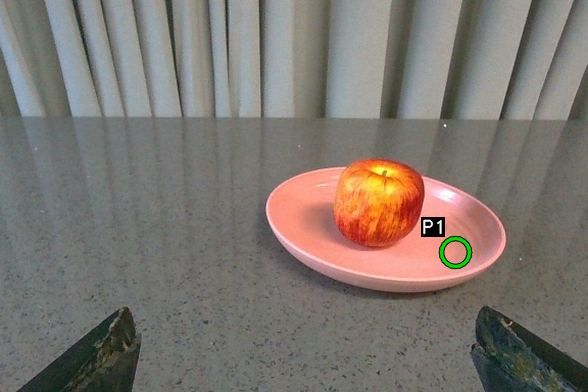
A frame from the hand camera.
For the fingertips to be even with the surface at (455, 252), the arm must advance 8 inches.
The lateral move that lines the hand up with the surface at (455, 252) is 6 inches right.
